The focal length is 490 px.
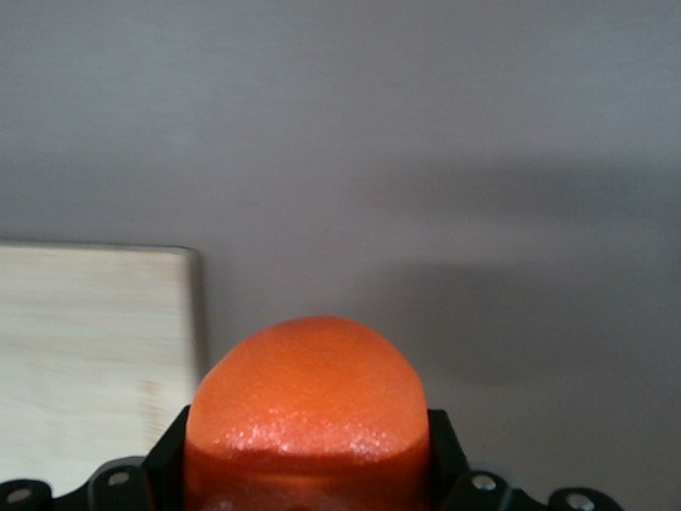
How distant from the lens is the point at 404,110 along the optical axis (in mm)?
272

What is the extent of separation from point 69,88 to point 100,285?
11.5 cm

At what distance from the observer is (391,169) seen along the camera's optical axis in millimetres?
280

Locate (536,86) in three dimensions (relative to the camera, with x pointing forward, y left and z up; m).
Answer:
(0.264, -0.107, 0.092)

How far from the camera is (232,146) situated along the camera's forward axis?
28.2 cm

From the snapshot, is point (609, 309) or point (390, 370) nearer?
point (390, 370)

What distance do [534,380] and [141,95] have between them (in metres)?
0.291

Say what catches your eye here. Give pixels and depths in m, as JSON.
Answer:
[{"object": "orange", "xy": [308, 420], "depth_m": 0.119}]

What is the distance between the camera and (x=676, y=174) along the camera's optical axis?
10.66 inches

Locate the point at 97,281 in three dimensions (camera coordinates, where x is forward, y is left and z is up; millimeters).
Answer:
(295, 146, -16)

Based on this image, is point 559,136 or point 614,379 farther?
point 614,379

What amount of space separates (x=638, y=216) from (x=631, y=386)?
10.9 centimetres

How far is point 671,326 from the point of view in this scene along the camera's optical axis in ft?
0.957

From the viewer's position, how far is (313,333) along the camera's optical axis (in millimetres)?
142

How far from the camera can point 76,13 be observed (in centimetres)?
26.9

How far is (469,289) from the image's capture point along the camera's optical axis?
0.964ft

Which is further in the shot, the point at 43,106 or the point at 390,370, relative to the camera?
the point at 43,106

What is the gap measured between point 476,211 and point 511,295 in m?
0.057
